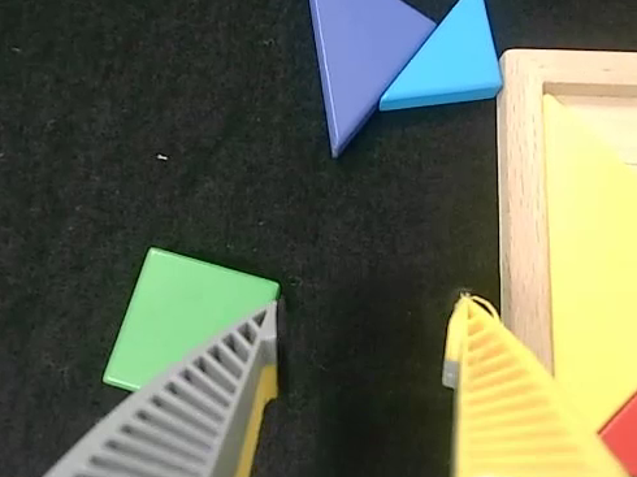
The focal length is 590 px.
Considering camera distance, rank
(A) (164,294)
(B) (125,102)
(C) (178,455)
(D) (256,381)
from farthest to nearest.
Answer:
(B) (125,102) → (A) (164,294) → (D) (256,381) → (C) (178,455)

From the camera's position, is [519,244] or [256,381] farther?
[519,244]

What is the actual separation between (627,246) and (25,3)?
187mm

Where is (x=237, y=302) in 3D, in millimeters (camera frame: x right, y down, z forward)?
(-21, 16, 149)

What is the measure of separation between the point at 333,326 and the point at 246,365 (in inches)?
1.98

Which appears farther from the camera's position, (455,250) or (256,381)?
(455,250)

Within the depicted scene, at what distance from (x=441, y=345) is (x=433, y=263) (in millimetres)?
22

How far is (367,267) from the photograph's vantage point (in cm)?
16.0

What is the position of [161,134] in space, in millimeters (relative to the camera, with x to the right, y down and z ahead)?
(-45, -30, 169)

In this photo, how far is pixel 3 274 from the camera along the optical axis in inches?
6.28

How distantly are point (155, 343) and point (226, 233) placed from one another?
0.04 m

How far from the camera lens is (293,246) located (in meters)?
0.16

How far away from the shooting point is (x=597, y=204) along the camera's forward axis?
6.32 inches

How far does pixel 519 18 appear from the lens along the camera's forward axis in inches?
6.95

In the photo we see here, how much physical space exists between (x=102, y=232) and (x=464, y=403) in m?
0.11

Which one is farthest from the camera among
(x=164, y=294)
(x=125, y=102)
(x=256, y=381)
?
(x=125, y=102)

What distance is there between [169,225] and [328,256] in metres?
0.04

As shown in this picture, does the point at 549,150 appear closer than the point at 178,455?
No

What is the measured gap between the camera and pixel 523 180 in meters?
0.16

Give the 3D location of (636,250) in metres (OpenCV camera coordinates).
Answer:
(0.084, 0.003, 0.158)

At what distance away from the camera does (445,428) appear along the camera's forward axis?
15.2 cm

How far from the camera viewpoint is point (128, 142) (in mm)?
168

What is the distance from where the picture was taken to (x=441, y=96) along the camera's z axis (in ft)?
0.55
